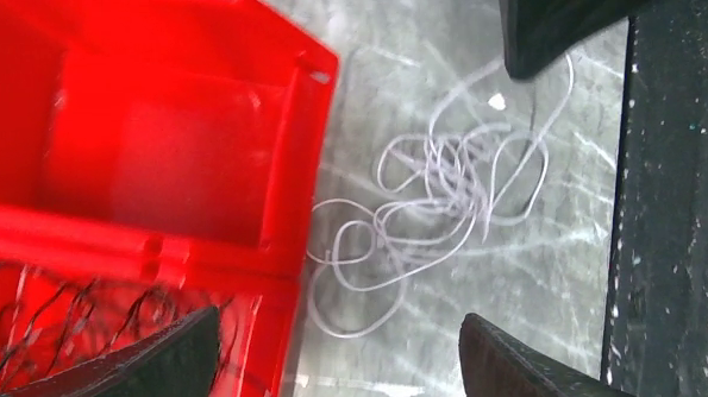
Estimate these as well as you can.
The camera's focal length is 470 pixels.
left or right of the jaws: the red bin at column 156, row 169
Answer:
Left
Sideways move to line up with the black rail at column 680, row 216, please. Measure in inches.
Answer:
7.5 inches right
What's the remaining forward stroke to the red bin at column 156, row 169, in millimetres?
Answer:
Approx. 135 millimetres
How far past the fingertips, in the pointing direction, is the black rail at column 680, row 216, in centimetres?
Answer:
Approx. 11.3 centimetres
